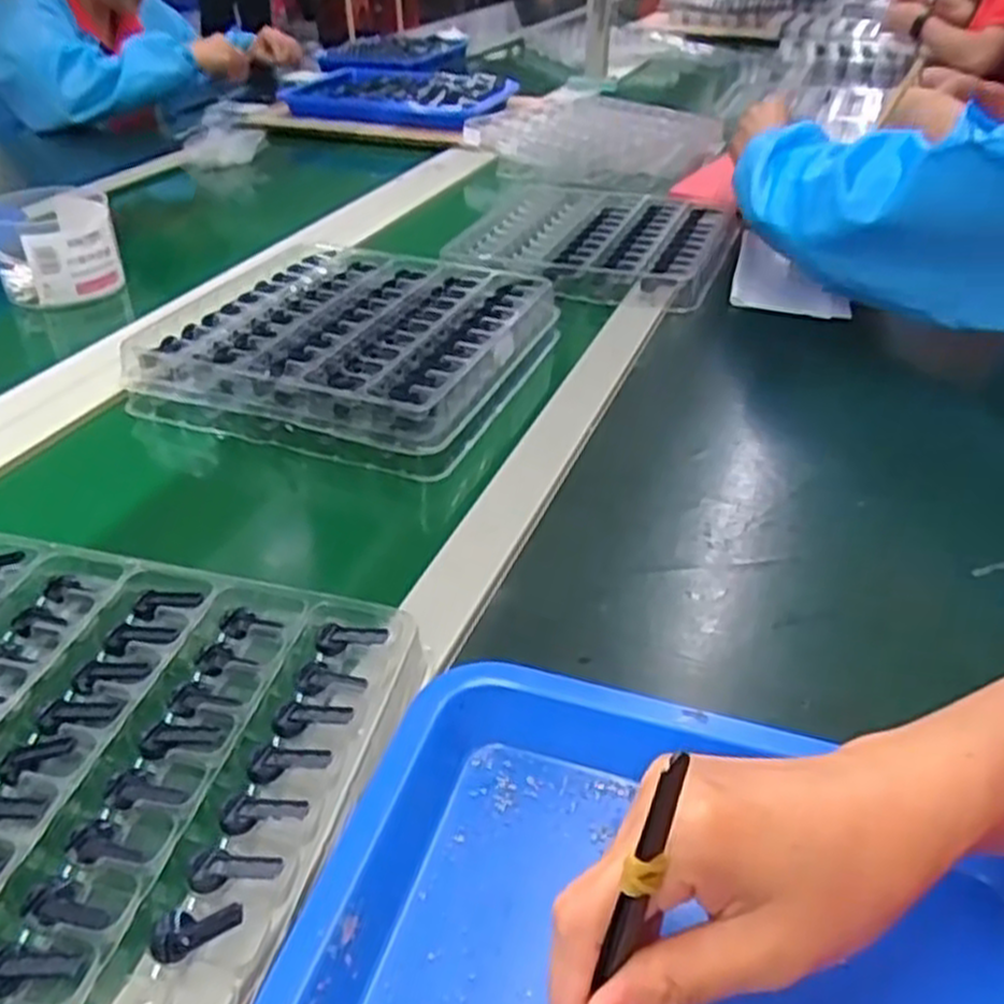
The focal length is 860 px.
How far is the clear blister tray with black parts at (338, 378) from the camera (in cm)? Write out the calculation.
Opposite edges: (140, 331), (514, 394)
Physical span ≈ 29.5 cm
Span in the image = √((514 - 140)² + (394 - 331)²) = 379 px
Depth = focal length × physical span / span in the image = 860 × 29.5 / 379 = 66.9 cm
